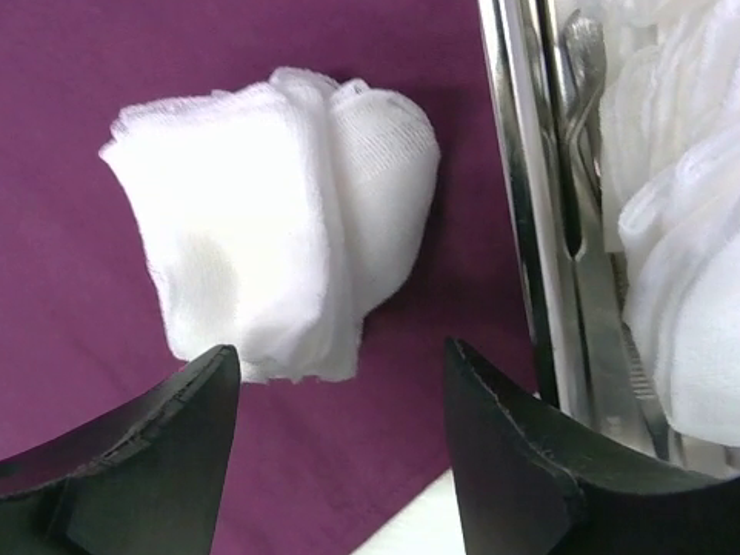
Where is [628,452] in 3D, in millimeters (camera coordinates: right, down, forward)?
(35, 23, 81)

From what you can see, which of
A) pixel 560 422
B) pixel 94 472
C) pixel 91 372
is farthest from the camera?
pixel 91 372

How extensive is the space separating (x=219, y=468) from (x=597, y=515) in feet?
0.30

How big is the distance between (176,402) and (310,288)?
0.146 ft

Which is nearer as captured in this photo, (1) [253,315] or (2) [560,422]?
(2) [560,422]

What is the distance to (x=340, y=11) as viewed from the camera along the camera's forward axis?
14.9cm

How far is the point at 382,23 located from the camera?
147mm

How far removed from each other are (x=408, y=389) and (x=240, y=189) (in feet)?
0.26

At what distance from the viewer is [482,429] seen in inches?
4.04

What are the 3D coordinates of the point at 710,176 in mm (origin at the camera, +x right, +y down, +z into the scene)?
(50, -15, 89)

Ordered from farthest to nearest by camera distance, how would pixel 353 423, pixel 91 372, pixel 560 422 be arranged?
pixel 91 372
pixel 353 423
pixel 560 422

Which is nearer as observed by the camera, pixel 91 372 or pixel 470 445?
pixel 470 445

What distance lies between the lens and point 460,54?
143mm

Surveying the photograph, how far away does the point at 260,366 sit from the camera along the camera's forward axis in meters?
0.15

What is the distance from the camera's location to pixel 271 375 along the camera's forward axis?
0.16 m

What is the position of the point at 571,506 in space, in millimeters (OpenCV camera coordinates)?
(20, 22, 60)

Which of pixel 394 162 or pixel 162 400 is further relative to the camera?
pixel 394 162

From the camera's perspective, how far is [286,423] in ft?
0.66

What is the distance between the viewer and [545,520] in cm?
6.8

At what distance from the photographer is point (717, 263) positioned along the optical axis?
0.09m

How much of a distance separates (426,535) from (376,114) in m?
0.14

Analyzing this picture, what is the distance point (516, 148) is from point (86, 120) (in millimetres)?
142

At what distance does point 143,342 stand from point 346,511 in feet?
0.30
